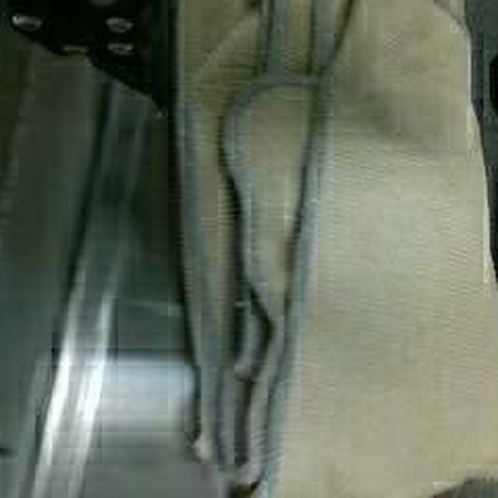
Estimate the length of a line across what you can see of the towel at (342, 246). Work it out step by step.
True size ≈ 10.2 cm
Opposite edges: (185, 256), (488, 237)
Size in pixels = √((488 − 185)² + (256 − 237)²) = 304 px
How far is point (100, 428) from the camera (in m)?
0.198
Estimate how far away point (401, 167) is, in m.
0.211
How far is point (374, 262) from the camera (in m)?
0.200
